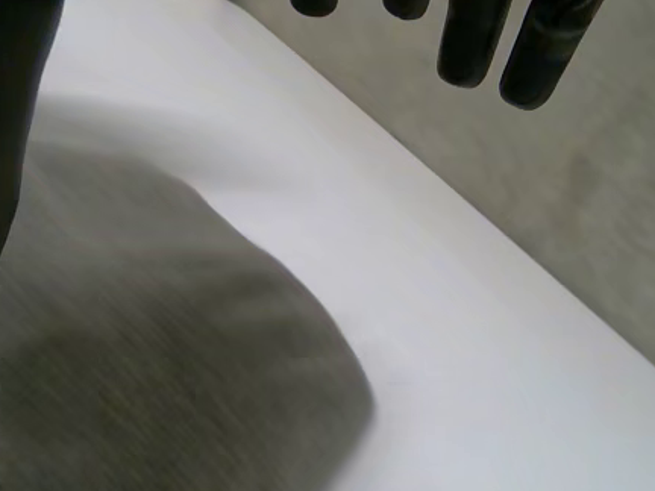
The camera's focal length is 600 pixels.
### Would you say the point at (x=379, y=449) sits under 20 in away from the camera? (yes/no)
Yes

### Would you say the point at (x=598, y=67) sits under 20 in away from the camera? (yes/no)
No

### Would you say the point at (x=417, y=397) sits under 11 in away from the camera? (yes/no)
No

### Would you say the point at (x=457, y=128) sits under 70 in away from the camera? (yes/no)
Yes

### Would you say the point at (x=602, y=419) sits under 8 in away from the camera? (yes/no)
No

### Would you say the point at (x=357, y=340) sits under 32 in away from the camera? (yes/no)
Yes

